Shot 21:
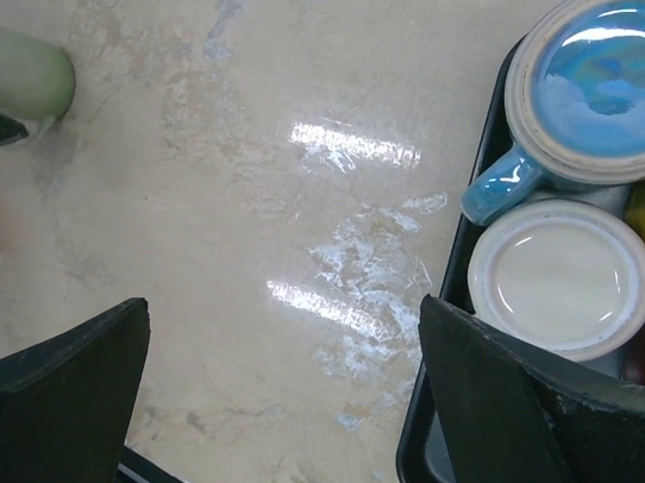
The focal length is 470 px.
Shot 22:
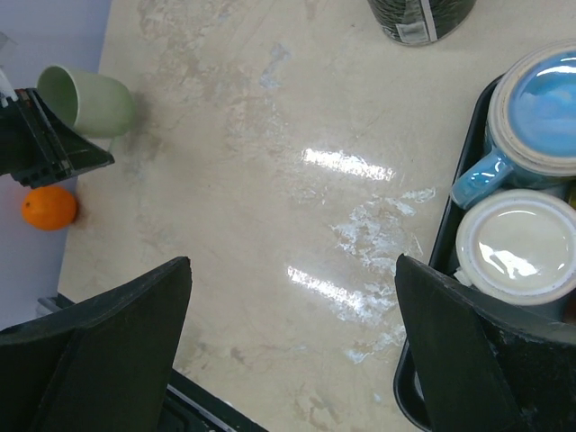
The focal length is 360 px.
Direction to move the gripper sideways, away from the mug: right.
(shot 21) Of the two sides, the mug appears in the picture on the left.
